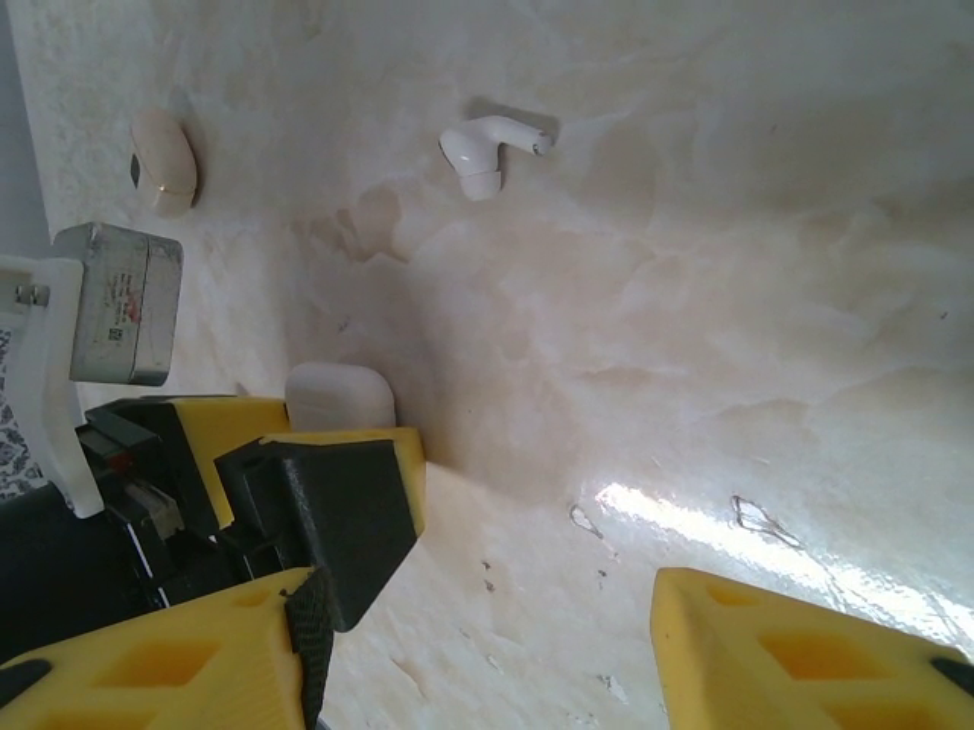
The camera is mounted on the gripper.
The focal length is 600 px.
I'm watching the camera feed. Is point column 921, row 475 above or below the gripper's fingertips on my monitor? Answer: Point column 921, row 475 appears above the gripper's fingertips in the picture.
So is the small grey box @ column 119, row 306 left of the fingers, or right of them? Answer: Left for the small grey box @ column 119, row 306.
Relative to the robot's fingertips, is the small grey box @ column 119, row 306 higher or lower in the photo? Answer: The small grey box @ column 119, row 306 is higher in the photo.
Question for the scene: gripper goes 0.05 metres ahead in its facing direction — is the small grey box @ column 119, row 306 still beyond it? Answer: Yes
